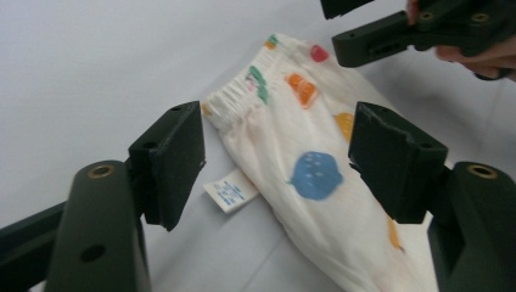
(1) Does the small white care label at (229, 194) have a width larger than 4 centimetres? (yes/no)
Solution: No
